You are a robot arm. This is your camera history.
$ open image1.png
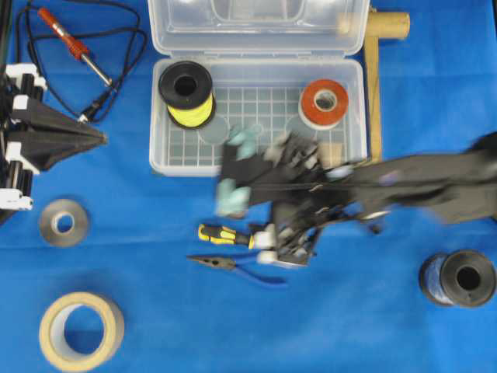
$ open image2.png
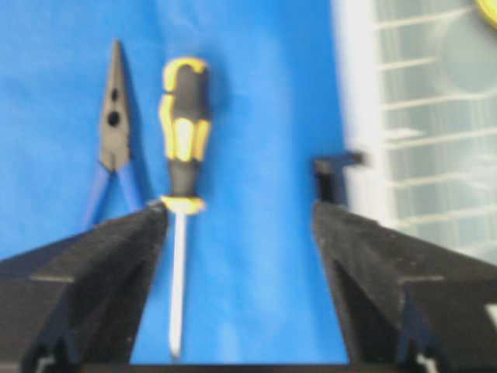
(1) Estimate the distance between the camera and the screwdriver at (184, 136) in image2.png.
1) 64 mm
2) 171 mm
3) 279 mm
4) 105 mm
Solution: 3
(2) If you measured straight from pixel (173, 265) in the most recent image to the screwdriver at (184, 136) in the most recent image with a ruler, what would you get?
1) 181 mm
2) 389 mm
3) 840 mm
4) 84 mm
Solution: 4
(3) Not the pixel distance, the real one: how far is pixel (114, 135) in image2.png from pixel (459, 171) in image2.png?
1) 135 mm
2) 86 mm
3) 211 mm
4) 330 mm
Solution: 3
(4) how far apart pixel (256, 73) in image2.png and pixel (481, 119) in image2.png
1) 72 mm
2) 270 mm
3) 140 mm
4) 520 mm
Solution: 3
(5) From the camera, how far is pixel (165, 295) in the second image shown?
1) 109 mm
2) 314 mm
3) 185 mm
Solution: 2
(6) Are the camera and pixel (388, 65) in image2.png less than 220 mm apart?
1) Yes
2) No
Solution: 2
